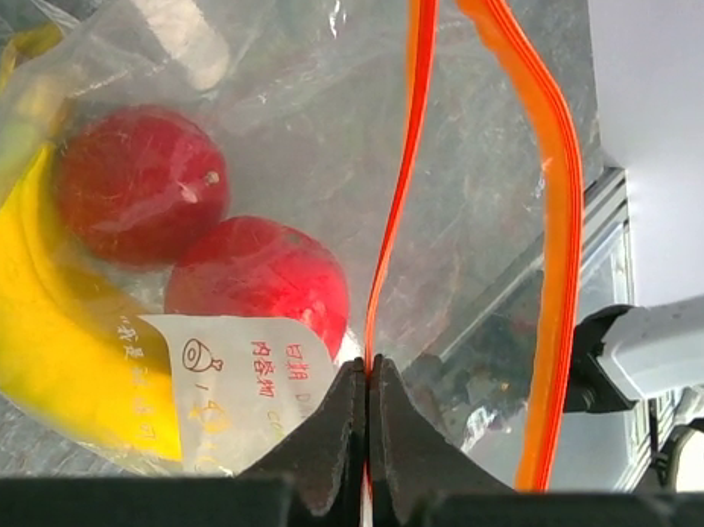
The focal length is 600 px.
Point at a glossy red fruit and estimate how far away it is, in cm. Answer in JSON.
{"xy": [142, 179], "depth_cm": 24.4}
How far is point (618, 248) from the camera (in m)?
0.78
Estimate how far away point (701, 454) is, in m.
2.78
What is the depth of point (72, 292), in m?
0.23
